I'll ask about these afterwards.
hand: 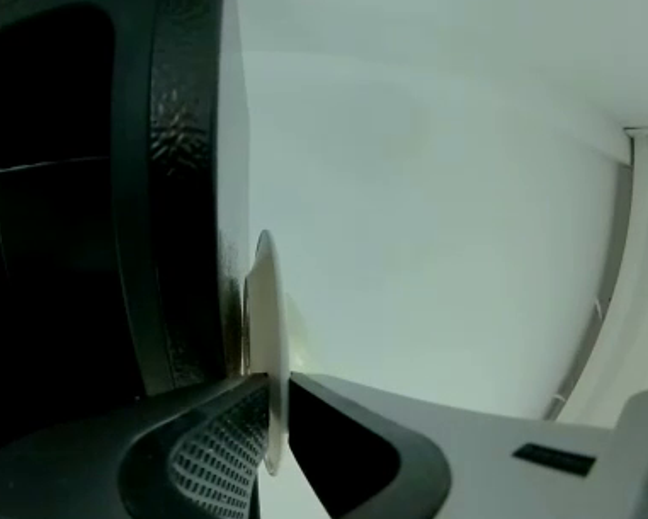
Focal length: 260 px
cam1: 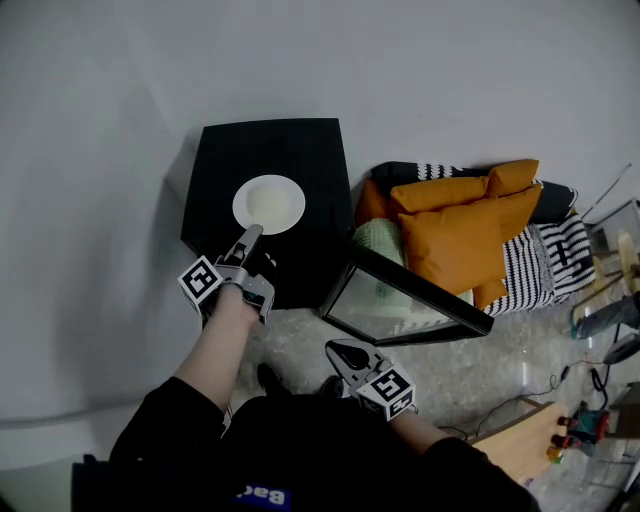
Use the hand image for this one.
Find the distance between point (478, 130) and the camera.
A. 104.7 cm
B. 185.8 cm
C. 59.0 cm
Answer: C
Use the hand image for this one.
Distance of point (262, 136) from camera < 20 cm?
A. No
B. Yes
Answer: A
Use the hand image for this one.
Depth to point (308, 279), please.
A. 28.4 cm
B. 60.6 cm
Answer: B
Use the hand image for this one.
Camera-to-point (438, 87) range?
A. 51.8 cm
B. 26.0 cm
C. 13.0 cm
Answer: A
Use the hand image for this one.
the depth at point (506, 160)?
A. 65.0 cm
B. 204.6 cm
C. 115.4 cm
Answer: A
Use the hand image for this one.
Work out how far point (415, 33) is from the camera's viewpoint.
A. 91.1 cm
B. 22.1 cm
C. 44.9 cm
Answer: C
